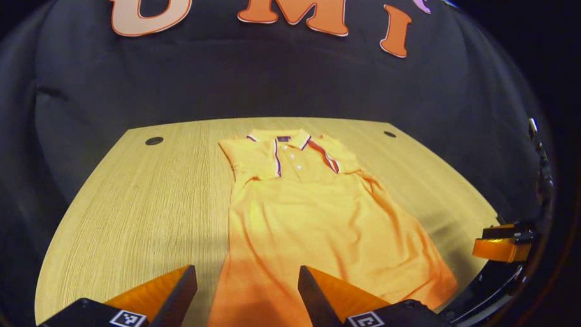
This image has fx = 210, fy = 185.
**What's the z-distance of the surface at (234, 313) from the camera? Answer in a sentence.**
I'd say 166 mm.

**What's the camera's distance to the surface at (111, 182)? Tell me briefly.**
About 315 mm from the camera.

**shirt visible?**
Yes

